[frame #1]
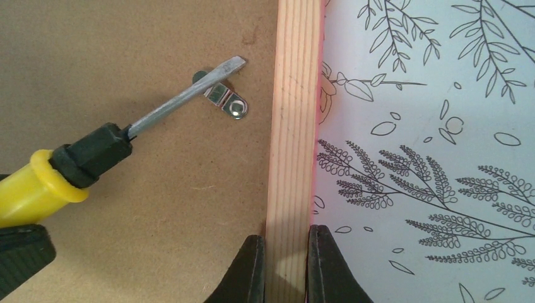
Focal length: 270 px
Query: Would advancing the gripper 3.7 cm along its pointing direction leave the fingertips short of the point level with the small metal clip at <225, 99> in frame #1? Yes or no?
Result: no
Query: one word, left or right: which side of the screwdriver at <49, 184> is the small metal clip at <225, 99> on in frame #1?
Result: right
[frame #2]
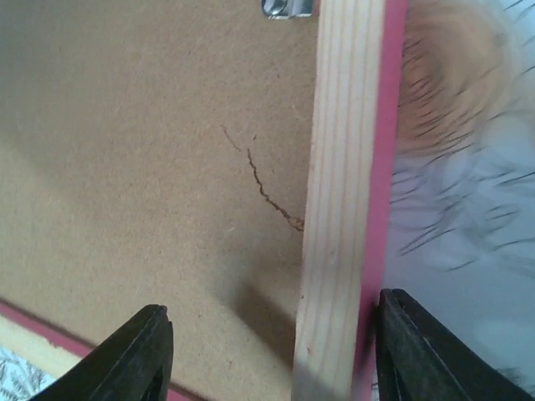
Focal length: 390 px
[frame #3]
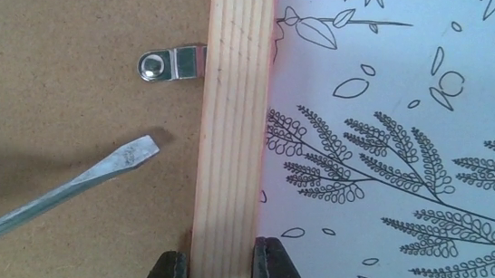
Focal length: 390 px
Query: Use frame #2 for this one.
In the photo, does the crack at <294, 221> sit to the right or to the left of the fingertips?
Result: right
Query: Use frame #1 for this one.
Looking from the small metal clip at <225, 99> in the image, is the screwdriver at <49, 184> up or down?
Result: down
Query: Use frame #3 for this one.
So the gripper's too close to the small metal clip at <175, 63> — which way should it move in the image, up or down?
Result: down
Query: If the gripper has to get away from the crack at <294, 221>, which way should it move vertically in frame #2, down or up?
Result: down
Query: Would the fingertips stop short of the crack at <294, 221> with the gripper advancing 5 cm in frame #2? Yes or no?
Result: no
